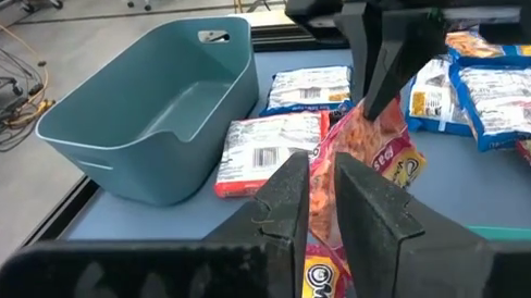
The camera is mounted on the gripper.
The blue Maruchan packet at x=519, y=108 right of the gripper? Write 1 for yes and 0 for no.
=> 1
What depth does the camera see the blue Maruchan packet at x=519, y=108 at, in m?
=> 0.36m
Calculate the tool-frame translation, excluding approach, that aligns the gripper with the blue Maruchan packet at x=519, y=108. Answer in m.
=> 0.22m right, 0.07m down
